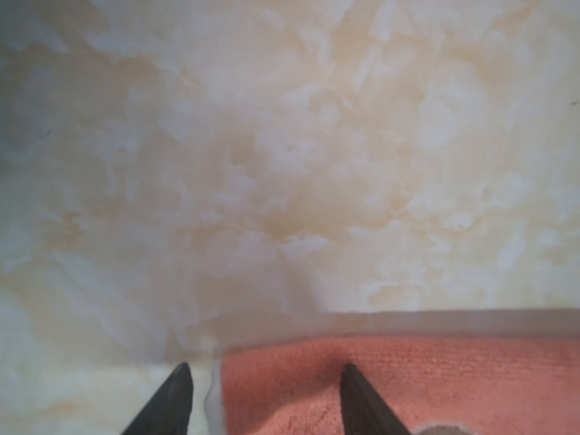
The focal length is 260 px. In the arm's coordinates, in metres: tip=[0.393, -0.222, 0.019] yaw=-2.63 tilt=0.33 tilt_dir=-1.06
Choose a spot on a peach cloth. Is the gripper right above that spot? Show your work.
Peach cloth: at (491, 399)
Going straight down, the gripper lands at: (263, 361)
Gap right in the picture: about 0.090 m
Gap up in the picture: about -0.013 m
Picture right, in the arm's axes = (cos(yaw), sin(yaw)) = (cos(-2.63), sin(-2.63)) = (-0.872, -0.490)
Picture up, in the arm's axes = (-sin(yaw), cos(yaw)) = (0.490, -0.872)
Move = gap right * picture right + gap up * picture up = 0.090 * (-0.872, -0.490) + (-0.013) * (0.490, -0.872) = (-0.085, -0.033) m
New position = tip + move = (0.393, -0.222) + (-0.085, -0.033) = (0.308, -0.255) m
Distance to move = sqrt((-0.085)^2 + (-0.033)^2) = 0.091 m
Lined up (within 0.02 m)? 0.091 >= 0.02, so no
